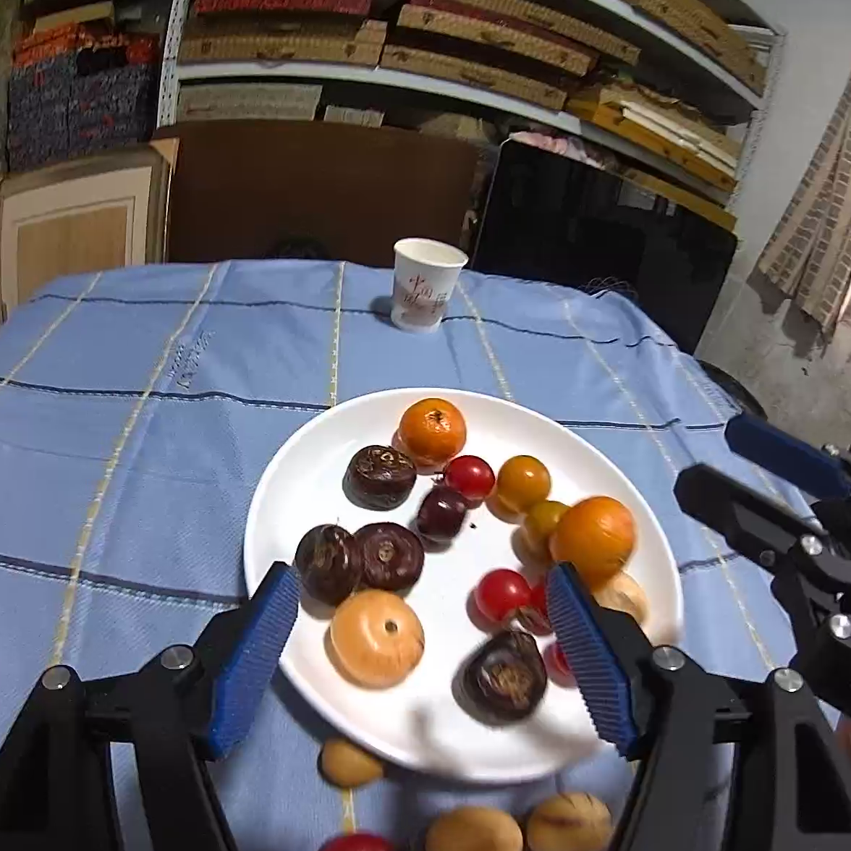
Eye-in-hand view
[request] From the camera's point of view, does the white plate at (284, 503) need to move closer or farther to get to the paper cup at (427, 286)?
1: closer
2: farther
[reply] 2
[request] To reach the paper cup at (427, 286), which way would the white plate at (284, 503) need to slide across the image, right or left?
1: left
2: right
[reply] 2
[request] When the dark plum at (441, 511) is moved over to the paper cup at (427, 286), does it end up farther from the camera or closer to it?
1: closer
2: farther
[reply] 2
[request] Down or up in the picture: which way must the red tomato at (470, 477) go to end up at the paper cup at (427, 286)?
1: up
2: down
[reply] 1
[request] If the dark plum at (441, 511) had to go to where the red tomato at (470, 477) is, what would the move be in the camera's left/right, up/down and forward/back directions?
[reply] 1.8 cm right, then 1.8 cm up, then 2.2 cm forward
[request] Vertical direction only, in the image: which way is the paper cup at (427, 286) from the white plate at (284, 503), up or down?
1: up
2: down
[reply] 1
[request] Is the width of the paper cup at (427, 286) smaller than 10 cm?
1: No
2: Yes
[reply] 2
